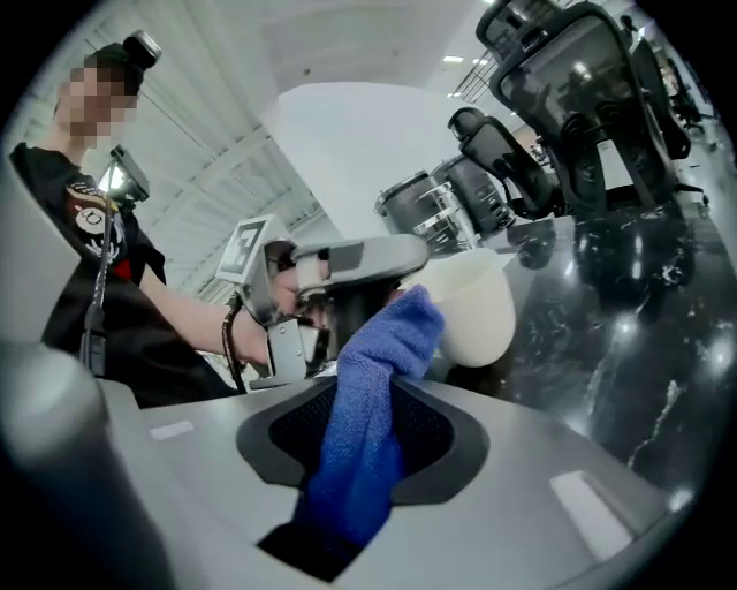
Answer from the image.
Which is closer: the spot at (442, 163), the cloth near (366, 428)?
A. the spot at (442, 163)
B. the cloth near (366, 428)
B
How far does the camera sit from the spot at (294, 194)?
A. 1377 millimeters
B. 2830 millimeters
B
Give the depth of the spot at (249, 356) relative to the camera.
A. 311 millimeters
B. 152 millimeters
B
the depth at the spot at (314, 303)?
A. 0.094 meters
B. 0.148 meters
B
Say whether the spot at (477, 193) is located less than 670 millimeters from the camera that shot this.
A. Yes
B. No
B
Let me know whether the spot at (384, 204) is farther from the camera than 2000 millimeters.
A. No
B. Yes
A
